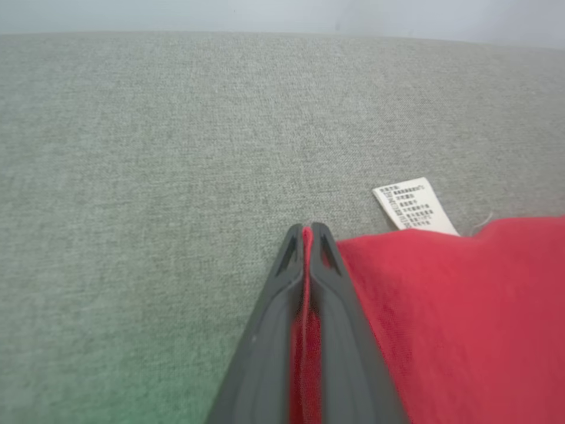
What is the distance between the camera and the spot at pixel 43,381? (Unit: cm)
7.9 cm
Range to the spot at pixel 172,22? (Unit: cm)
32.6 cm
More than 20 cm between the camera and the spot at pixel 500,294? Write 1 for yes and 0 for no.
0
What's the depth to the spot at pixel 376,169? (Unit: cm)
13.0 cm
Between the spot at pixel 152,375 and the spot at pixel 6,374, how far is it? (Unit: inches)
1.6 in
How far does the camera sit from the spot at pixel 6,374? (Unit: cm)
7.9 cm
